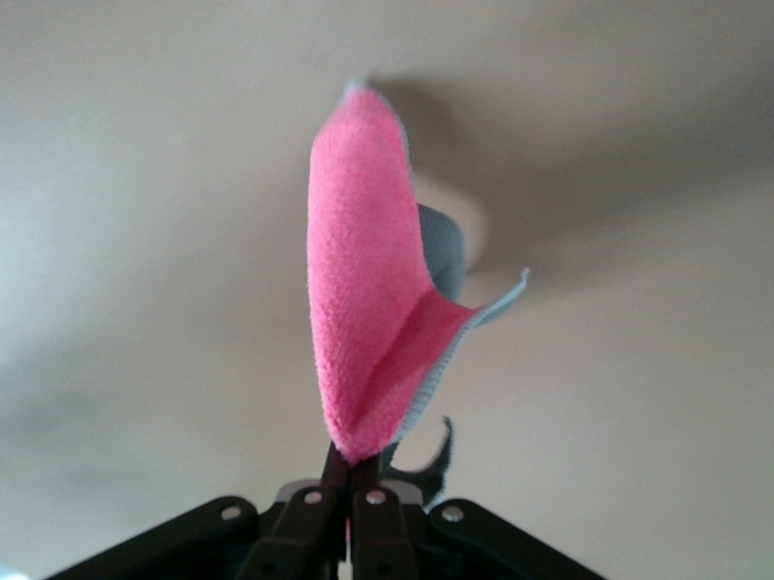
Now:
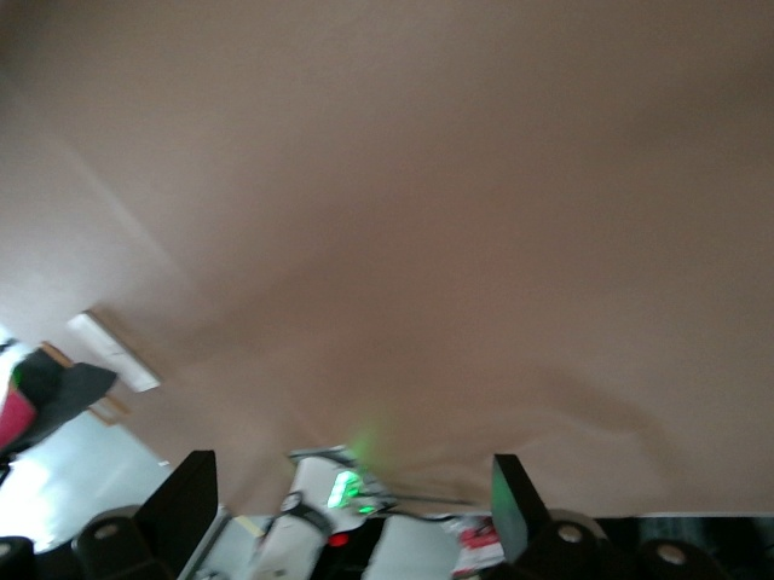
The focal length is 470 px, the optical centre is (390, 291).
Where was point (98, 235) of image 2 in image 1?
out of view
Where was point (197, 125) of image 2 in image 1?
[32, 194]
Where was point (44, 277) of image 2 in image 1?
out of view
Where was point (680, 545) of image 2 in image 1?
on the gripper
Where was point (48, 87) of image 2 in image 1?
out of view
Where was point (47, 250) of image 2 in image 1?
out of view
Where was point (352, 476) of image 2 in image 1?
out of view
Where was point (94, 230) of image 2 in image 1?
out of view
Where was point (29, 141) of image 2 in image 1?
out of view
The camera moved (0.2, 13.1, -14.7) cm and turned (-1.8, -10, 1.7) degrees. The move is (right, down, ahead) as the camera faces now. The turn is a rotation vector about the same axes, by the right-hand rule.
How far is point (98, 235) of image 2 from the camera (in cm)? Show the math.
Same point in image 1: out of view, so can't triangulate
Depth ≈ 86.8 cm
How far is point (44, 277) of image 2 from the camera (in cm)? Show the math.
Same point in image 1: out of view, so can't triangulate
Depth ≈ 102.9 cm
